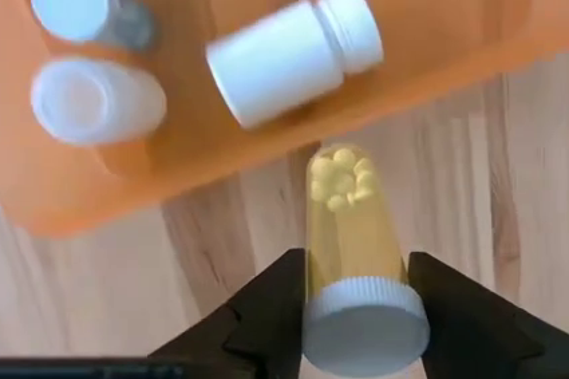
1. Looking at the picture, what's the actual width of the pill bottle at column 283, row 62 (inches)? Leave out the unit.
1.5
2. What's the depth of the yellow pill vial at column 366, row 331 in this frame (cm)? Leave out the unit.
8.3
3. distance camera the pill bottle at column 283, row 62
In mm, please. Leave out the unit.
177
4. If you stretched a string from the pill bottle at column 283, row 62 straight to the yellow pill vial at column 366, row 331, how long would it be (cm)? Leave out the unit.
12.7
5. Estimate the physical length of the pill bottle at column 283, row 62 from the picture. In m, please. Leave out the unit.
0.071
